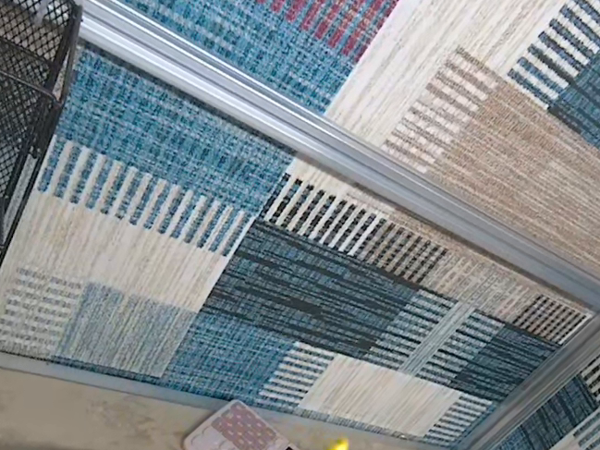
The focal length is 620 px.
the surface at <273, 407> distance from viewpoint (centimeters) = 88.1
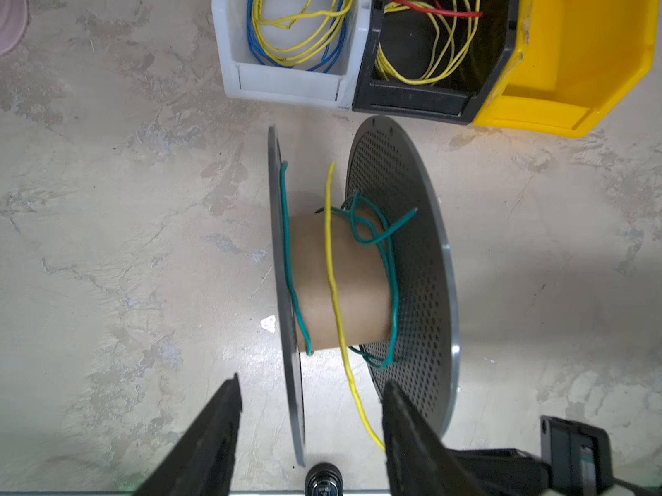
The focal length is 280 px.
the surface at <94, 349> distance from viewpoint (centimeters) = 27.6
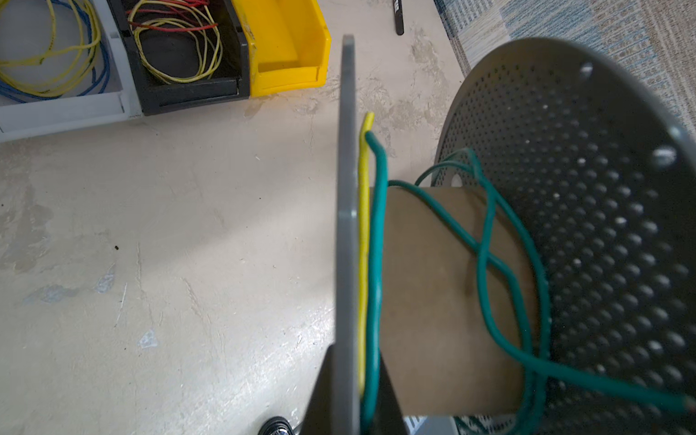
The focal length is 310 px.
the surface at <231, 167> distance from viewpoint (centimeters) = 39.9
